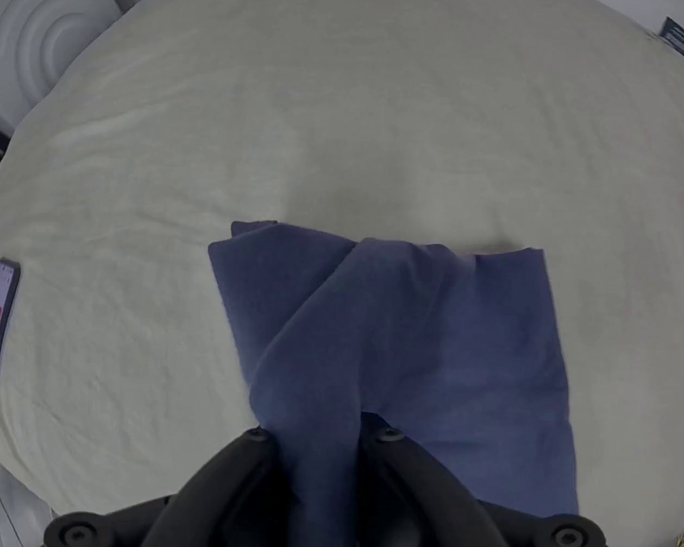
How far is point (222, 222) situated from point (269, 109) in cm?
12.8

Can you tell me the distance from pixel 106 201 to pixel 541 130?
1.489 ft

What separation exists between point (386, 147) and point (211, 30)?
36.1 centimetres

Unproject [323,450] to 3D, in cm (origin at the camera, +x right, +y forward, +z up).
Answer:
(-0.5, 8.5, -5.5)

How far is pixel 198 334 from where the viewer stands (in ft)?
0.672

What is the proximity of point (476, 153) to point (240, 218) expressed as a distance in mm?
210

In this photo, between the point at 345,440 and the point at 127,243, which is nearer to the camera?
the point at 345,440

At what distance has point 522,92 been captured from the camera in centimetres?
27.3

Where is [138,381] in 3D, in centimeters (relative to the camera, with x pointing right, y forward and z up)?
(-15.7, 19.4, -8.3)

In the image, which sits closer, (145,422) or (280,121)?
(145,422)

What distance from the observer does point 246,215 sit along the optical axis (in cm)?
23.4

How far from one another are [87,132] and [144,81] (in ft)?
0.341

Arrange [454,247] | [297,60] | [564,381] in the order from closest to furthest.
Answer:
1. [564,381]
2. [454,247]
3. [297,60]

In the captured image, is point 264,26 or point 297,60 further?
point 264,26

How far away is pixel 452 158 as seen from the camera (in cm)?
24.4

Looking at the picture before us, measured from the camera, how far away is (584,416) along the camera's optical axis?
173 mm

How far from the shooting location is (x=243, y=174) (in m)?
0.247

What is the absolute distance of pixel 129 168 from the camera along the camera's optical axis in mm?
260

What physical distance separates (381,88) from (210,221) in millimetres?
209

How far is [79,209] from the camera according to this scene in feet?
0.820

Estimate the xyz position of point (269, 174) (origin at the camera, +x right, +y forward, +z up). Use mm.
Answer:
(-60, 245, 84)

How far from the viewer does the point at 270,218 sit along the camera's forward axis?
0.232 metres

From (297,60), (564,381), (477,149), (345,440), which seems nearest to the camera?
(345,440)
